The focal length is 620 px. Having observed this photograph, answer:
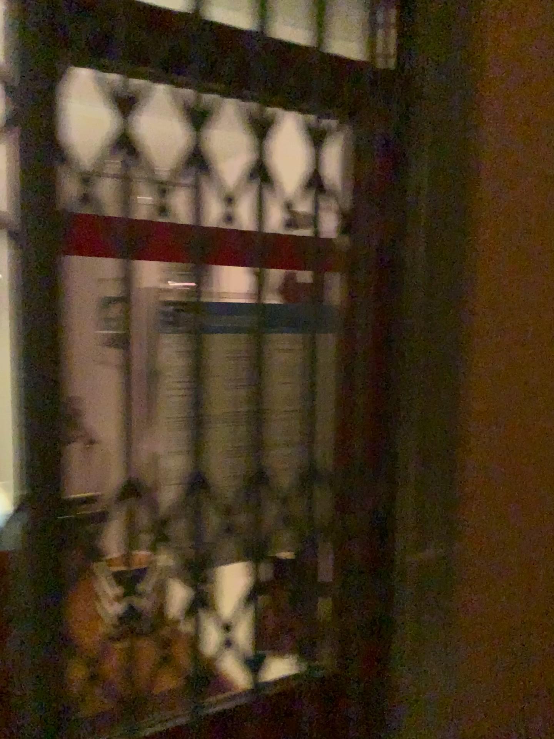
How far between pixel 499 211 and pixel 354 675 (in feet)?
3.91

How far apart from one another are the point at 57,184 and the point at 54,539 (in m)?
0.61

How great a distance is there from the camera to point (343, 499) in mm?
1418

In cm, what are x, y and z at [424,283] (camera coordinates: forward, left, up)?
(143, -34, 18)

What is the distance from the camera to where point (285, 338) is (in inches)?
55.9

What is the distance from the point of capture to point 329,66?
1.30 metres

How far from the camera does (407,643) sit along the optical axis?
4.90ft

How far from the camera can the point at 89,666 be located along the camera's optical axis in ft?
3.54

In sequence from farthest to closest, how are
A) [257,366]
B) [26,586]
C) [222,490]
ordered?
1. [257,366]
2. [222,490]
3. [26,586]

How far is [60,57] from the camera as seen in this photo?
1.00 metres

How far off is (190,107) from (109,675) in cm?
146

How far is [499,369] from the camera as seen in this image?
1.52 metres

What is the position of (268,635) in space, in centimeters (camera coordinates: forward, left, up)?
(130, 2, -58)

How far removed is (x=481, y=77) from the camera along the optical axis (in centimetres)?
138

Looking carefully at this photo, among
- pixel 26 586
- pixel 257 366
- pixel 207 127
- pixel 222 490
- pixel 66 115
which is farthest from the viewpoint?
pixel 207 127

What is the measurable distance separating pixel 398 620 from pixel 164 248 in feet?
3.40

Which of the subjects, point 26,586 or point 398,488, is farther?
point 398,488

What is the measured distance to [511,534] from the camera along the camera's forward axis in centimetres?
159

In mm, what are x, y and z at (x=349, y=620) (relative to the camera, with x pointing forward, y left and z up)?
(1442, -172, -607)

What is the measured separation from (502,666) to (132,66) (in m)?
1.65

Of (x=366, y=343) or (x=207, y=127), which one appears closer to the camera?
(x=366, y=343)

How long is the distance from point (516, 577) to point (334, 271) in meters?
0.94

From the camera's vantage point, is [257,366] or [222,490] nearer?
[222,490]
